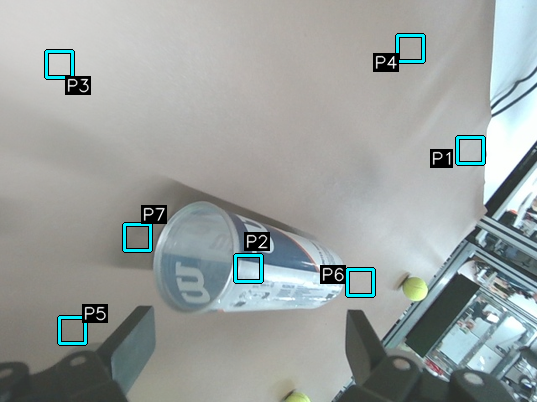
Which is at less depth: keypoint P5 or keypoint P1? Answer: Keypoint P5.
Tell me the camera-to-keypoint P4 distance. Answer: Approximately 13.3 inches.
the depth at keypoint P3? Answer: Approximately 5.9 inches.
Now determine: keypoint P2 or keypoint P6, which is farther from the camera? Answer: Keypoint P6.
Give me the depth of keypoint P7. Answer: Approximately 9.2 inches.
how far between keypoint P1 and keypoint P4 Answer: Approximately 18.3 inches.
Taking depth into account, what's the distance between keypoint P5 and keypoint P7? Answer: Approximately 3.4 inches.
